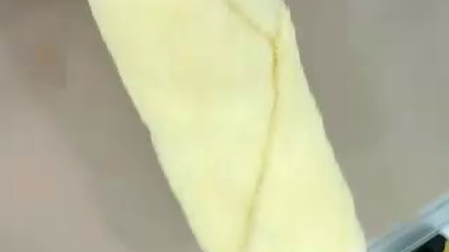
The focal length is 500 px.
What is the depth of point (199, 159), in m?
0.207
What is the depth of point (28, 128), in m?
0.227
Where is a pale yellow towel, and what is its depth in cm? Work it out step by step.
Pixel: (207, 169)
Opposite edges: (128, 94), (296, 34)
Apparent size = √((296 − 128)² + (94 − 34)²) = 178 px
Physical size ≈ 7.4 cm
Depth = focal length × physical size ÷ apparent size = 500 × 7.4 ÷ 178 = 20.8 cm
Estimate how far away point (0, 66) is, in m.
0.213
